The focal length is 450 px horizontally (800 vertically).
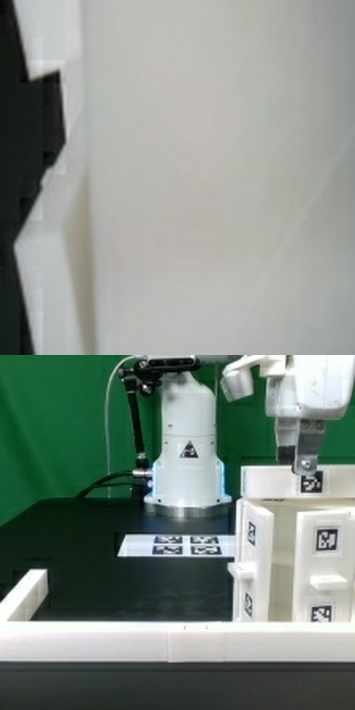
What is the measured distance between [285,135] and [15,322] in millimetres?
231

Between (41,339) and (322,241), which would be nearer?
(322,241)

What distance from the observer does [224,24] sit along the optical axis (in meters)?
0.070

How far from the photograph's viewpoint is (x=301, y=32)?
0.232 ft

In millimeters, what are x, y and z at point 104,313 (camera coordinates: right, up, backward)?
(-13, -13, -80)

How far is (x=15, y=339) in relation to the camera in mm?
272

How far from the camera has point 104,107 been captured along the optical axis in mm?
73

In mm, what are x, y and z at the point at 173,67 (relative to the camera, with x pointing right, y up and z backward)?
(-1, 10, -71)

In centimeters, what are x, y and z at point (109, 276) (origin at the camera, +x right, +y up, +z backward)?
(-1.2, -1.0, -7.9)

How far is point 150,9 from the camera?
6.9 centimetres

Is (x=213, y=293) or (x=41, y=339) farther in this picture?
(x=41, y=339)

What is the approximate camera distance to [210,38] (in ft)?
0.232

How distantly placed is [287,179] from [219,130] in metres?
0.013

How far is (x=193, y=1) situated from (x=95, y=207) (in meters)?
0.025

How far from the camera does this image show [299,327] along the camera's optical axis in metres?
0.081

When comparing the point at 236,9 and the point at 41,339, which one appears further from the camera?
the point at 41,339

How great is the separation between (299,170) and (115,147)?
30 millimetres

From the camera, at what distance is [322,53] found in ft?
0.234

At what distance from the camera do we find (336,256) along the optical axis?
7.8cm
